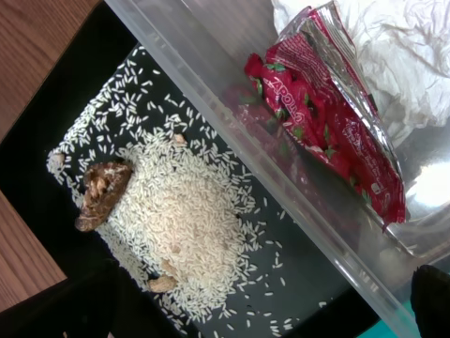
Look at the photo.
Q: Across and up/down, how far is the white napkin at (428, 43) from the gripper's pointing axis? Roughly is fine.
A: 9 cm to the right / 6 cm up
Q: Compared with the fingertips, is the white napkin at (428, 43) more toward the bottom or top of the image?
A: top
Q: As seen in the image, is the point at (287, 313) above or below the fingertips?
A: below
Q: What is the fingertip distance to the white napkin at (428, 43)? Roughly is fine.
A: 15 cm
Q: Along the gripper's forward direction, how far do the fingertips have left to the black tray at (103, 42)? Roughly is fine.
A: 17 cm
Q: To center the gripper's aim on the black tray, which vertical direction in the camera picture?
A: up
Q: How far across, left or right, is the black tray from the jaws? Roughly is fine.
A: 12 cm to the left
